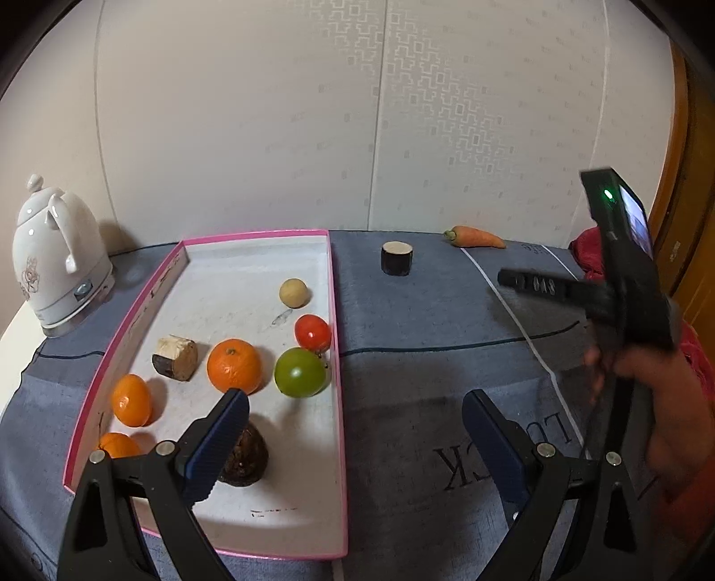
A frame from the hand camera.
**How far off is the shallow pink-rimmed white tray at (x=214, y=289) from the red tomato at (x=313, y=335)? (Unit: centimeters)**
13.9 centimeters

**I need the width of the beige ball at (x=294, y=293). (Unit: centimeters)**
2.6 centimeters

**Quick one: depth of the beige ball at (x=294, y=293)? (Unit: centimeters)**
23.2 centimeters

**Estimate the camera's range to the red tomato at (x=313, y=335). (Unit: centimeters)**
19.6 centimeters

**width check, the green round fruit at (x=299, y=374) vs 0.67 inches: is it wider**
Yes

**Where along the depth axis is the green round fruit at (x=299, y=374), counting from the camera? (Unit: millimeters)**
162 millimeters

